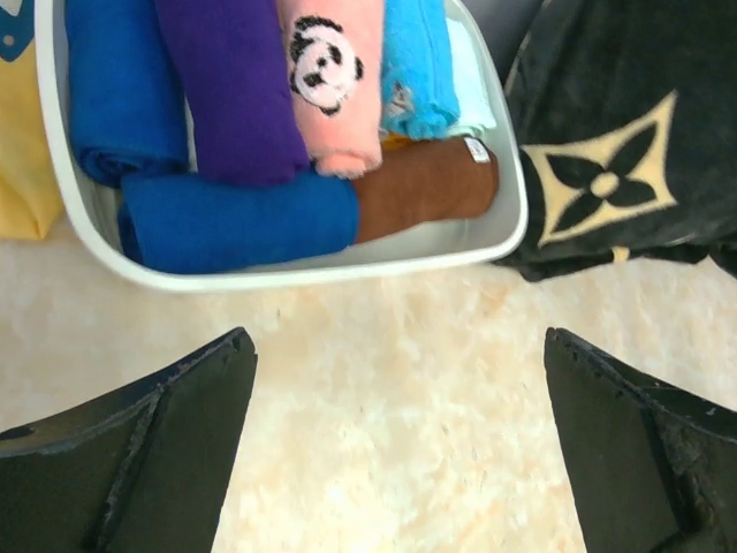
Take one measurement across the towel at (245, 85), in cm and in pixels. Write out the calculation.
Real size: about 6.3 cm
Opposite edges: (187, 98), (287, 76)
Size in the image = sqrt((287 - 187)^2 + (98 - 76)^2) = 102 px
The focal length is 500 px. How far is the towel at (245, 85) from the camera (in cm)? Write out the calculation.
Distance from the camera = focal length * real size / size in the image = 500 * 6.3 / 102 = 30.9 cm
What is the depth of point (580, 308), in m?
0.561
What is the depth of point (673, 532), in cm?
8.0
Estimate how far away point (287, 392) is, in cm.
37.8
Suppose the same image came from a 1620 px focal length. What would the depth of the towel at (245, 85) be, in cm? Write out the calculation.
Distance from the camera = focal length * real size / size in the image = 1620 * 6.3 / 102 = 100.1 cm
